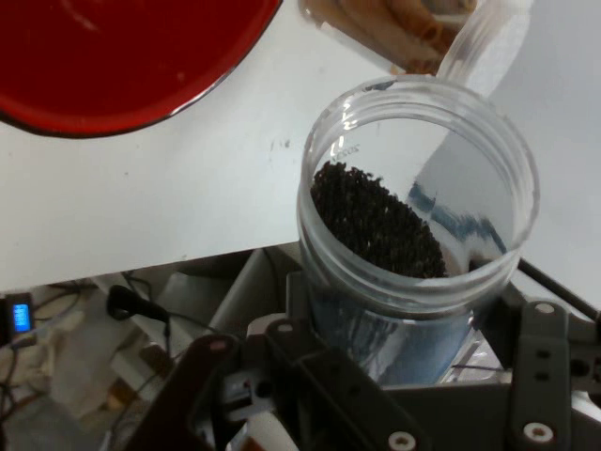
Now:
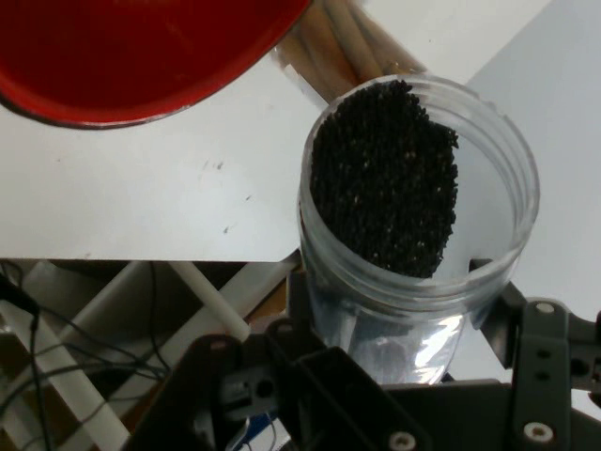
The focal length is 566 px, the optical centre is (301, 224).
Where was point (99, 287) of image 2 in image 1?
[229, 287]
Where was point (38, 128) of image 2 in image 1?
[95, 147]
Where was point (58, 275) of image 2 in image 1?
[192, 283]
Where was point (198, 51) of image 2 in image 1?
[207, 31]
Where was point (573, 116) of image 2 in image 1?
out of view
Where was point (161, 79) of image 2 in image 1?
[178, 68]
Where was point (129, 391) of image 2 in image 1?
hidden
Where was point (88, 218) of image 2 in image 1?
[172, 222]
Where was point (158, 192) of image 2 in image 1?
[232, 183]
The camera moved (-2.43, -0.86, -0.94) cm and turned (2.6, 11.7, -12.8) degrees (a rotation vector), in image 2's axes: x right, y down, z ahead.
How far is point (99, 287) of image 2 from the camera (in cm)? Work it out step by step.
Match in image 1: (229, 287)
Lens distortion: small
Without the rotation = (229, 287) rotated by (-2.6, -11.7, 12.8) degrees = (91, 285)
Disparity in x = 91 - 99 = -8 px, too small to triangulate
Depth by eye ≈ 155.6 cm
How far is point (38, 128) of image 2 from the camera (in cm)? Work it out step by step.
Match in image 1: (95, 147)
Lens distortion: small
Without the rotation = (95, 147) rotated by (-2.6, -11.7, 12.8) degrees = (-23, 105)
Disparity in x = -23 - 38 = -61 px
Pixels from centre = -23 - 301 = -324 px
Depth = (focal length · move right - pixels from centre · move ahead) / disparity = (566 · (-2.43) - (-324) · (-0.94)) / (-61) = (-1375.38 - 304.56) / (-61) = -1679.94 / (-61) = 27.5 cm
